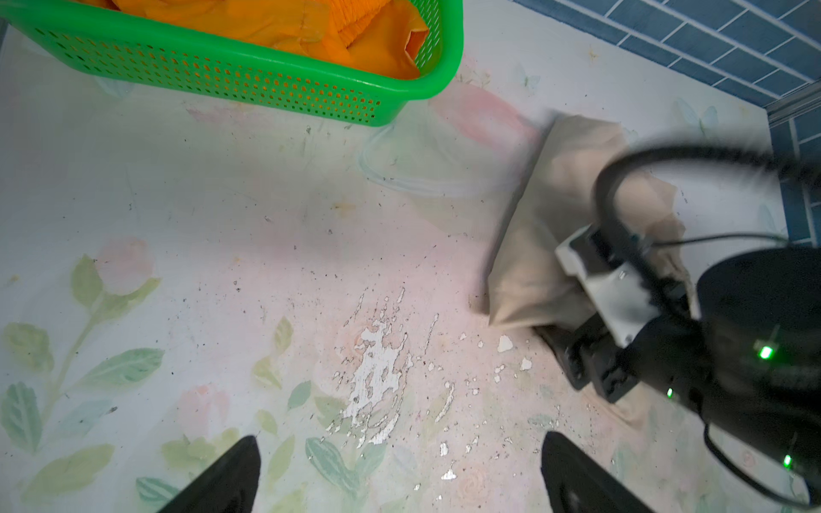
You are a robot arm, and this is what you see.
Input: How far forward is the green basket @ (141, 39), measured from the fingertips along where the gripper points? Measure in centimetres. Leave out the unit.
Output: 16.8
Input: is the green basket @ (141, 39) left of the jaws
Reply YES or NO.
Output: YES
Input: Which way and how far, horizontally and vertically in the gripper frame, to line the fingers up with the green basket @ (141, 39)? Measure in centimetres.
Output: left: 16.1 / up: 13.2
